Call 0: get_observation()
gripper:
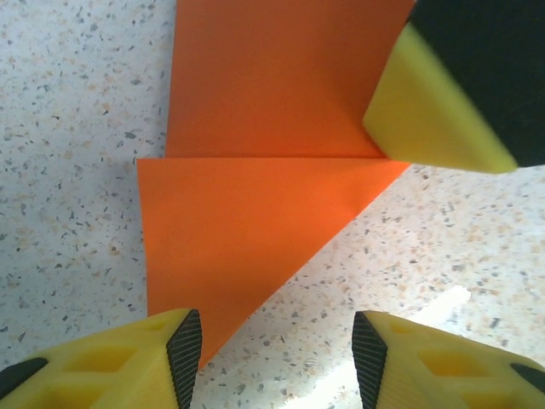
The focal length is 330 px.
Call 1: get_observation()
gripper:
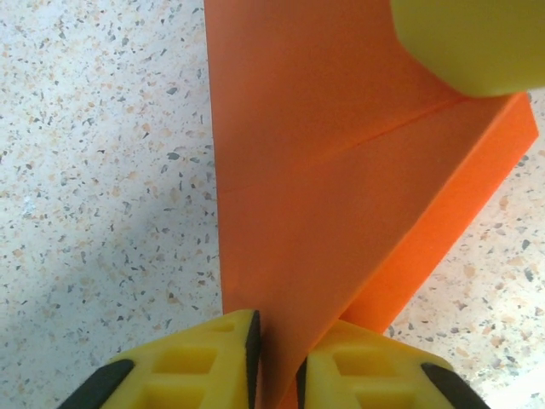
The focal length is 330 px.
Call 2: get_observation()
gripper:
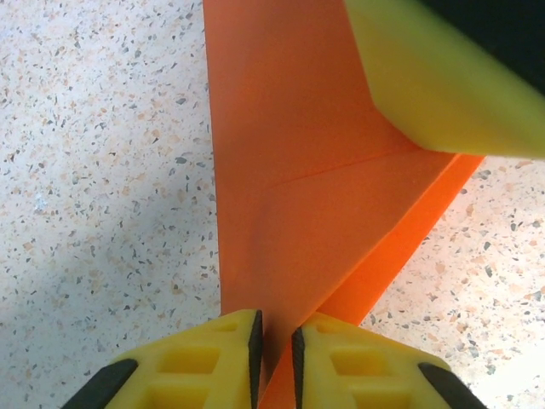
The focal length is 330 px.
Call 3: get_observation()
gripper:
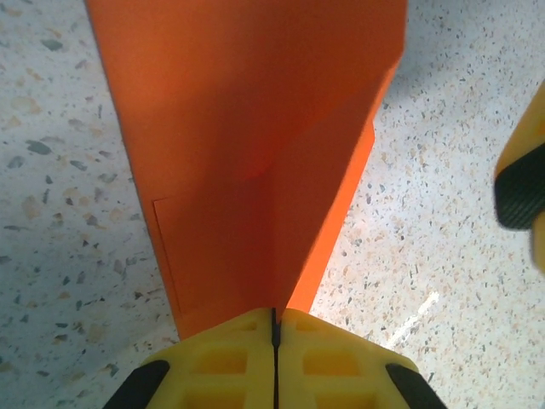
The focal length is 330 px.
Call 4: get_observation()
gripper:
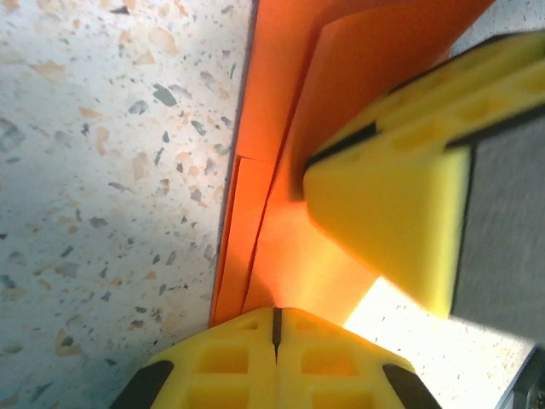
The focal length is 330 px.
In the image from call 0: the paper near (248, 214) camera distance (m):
0.132
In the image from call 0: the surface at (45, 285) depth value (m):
0.136
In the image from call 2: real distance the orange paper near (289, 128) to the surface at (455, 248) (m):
0.067
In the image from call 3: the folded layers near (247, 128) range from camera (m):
0.110
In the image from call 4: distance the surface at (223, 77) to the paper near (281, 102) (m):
0.016
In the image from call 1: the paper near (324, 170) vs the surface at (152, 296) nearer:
paper near (324, 170)
